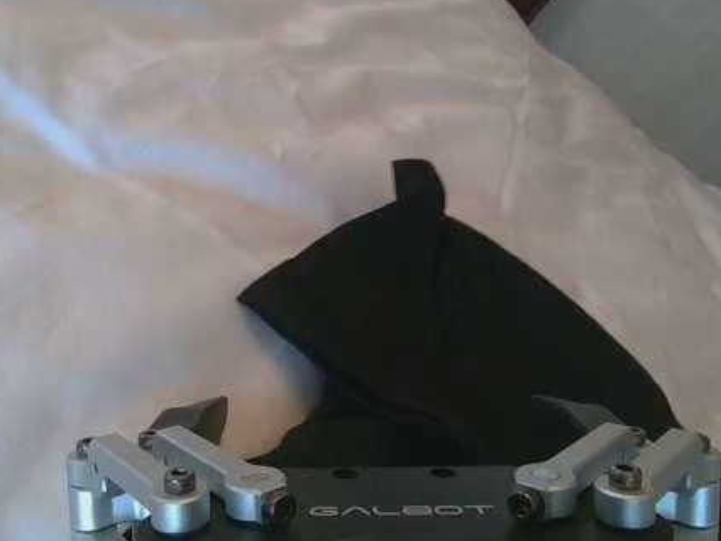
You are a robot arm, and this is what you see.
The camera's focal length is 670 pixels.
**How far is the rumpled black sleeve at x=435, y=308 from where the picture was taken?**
11.6 inches

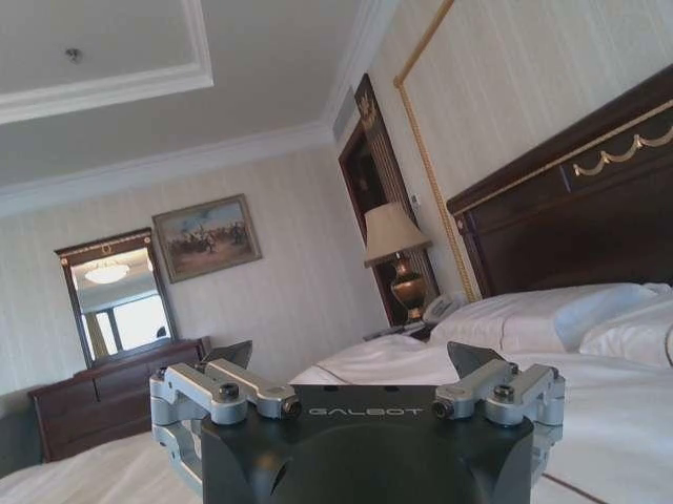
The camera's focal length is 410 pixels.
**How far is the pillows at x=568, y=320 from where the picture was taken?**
43.6 inches

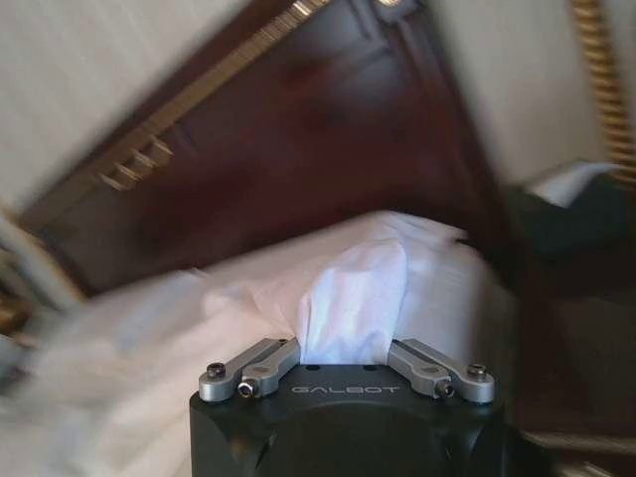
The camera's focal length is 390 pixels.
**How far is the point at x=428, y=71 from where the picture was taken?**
28.4 inches

